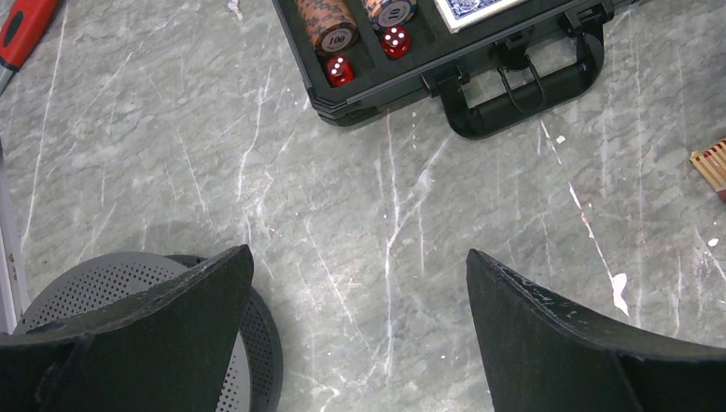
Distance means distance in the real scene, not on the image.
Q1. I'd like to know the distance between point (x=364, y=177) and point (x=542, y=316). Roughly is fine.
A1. 284 mm

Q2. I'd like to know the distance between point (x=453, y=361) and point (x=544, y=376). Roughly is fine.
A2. 264 mm

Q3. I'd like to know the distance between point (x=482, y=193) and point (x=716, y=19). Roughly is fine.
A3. 253 mm

